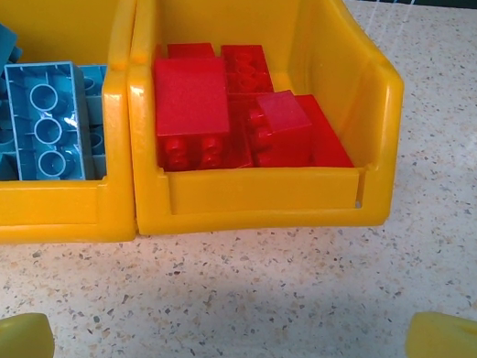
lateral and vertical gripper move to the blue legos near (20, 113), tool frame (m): left: 0.103, then up: 0.032
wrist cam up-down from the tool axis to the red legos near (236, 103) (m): up: 0.033
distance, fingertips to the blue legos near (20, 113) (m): 0.154
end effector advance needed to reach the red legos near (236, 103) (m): 0.125
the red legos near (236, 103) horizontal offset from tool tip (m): right: 0.005
